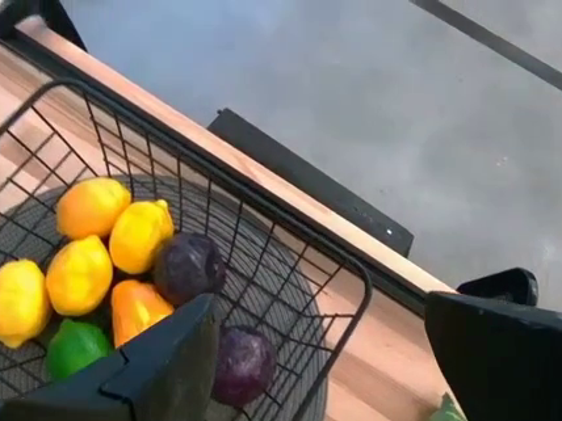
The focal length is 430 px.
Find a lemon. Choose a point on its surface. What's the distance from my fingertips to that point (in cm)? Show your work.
Where the fingertips would meet: at (327, 309), depth ≈ 10.9 cm
Lemon: at (12, 303), depth ≈ 33.9 cm
Forward = object depth - fingertip depth = 33.9 - 10.9 = 23.0 cm
Right of the fingertips ≈ -23.0 cm
Down from the fingertips ≈ 3.5 cm
Total distance = √(forward² + right² + down²) = √(23.0² + (-23.0)² + 3.5²) = 32.7 cm
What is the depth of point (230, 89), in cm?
148.0
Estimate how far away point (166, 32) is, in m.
1.527
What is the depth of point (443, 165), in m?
1.463
